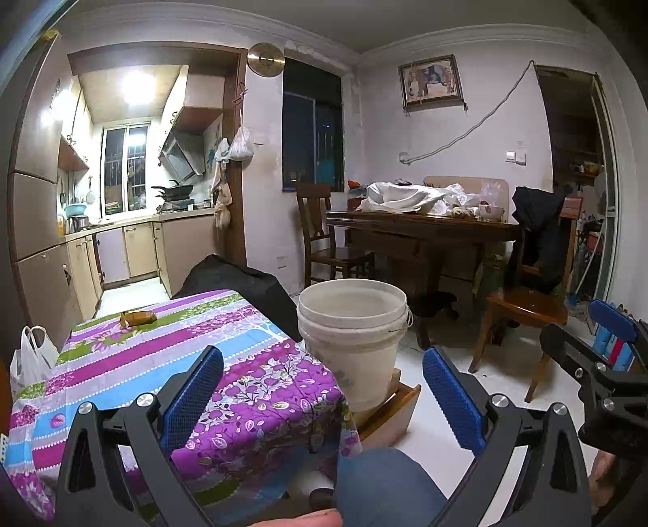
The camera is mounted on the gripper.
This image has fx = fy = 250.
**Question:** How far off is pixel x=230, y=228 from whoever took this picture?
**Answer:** approximately 5.8 ft

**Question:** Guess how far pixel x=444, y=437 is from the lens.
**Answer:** approximately 2.3 ft

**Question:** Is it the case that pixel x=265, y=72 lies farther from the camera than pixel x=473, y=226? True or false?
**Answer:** true

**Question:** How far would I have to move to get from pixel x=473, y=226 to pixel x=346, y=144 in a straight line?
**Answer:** approximately 6.4 ft

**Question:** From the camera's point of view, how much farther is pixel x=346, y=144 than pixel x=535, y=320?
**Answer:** approximately 5.3 ft

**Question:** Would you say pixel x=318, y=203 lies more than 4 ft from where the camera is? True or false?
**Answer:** true

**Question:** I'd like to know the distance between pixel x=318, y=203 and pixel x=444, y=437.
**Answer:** approximately 5.9 ft

